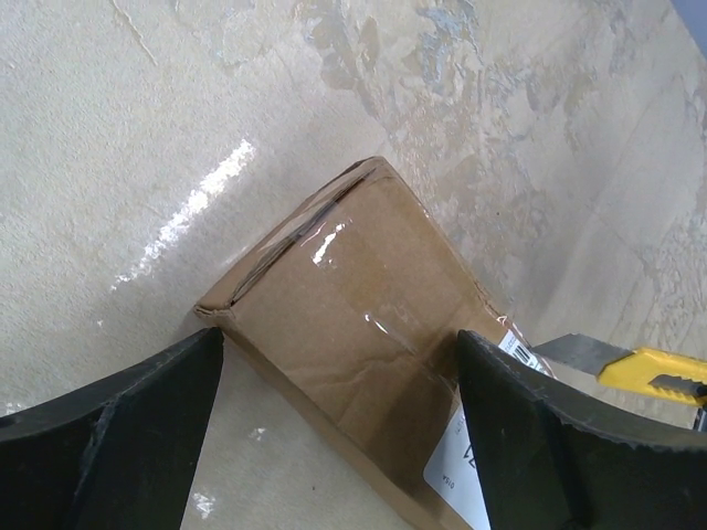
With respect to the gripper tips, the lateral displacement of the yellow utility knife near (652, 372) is 118 mm to the right.
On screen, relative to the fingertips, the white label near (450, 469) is lower.
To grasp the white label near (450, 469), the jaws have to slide right.
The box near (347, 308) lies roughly 24 mm from the fingertips.
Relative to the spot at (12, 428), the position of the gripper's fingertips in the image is higher.
